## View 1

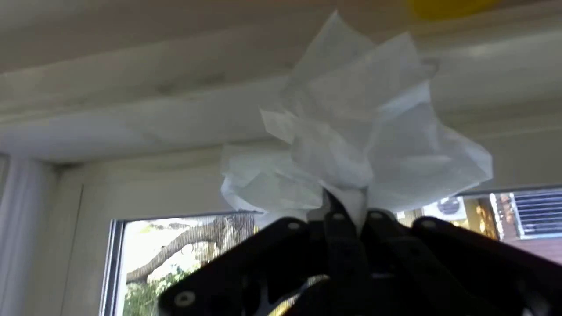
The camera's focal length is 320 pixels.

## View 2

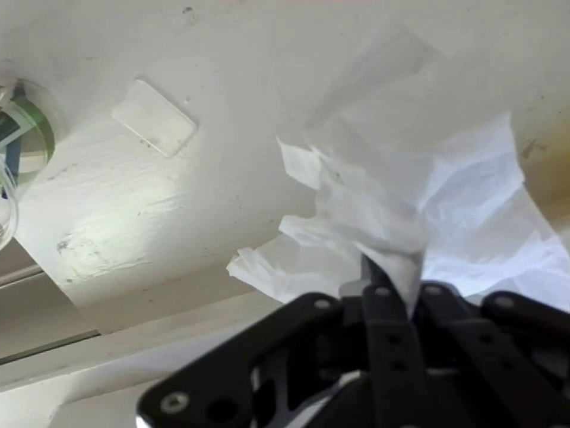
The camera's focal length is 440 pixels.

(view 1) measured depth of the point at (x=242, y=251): 11 cm
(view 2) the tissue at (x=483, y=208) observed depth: 14 cm
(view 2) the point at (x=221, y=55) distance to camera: 30 cm
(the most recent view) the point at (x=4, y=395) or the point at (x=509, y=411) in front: The point at (x=509, y=411)
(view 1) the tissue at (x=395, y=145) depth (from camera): 15 cm
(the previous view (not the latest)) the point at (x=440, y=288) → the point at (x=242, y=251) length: 6 cm
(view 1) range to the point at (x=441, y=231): 12 cm
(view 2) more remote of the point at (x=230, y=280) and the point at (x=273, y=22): The point at (x=230, y=280)
